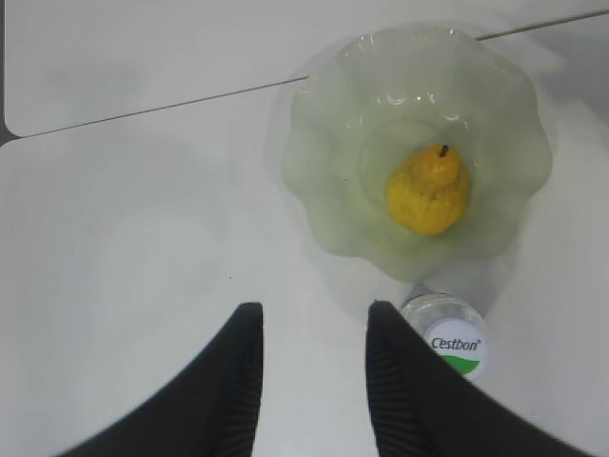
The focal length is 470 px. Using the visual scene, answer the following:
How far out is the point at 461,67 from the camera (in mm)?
409

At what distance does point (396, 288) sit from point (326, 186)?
0.111m

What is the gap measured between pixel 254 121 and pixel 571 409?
1.245 ft

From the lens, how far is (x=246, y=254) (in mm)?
454

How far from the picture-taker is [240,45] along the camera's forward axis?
0.500 metres

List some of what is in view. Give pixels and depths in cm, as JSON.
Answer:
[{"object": "bottle cap", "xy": [455, 345], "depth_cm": 23.8}, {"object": "plate", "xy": [324, 171], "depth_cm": 43.4}, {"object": "pear", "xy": [428, 190], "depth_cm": 36.4}]

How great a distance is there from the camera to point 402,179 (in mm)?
382

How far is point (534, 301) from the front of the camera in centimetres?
39.9

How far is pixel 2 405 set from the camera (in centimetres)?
47.1

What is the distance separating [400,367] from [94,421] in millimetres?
456

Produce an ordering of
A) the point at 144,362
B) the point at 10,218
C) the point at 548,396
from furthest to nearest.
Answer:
1. the point at 10,218
2. the point at 144,362
3. the point at 548,396

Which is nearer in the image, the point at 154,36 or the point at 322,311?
the point at 322,311

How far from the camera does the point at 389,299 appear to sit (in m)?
0.421

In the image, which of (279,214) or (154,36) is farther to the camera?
(154,36)

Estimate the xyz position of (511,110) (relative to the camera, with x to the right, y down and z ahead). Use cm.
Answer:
(17.4, -8.6, 39.7)

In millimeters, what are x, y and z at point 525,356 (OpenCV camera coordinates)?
(183, 119, 392)

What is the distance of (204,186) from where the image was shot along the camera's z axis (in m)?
0.477

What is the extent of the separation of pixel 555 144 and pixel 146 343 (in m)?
0.422
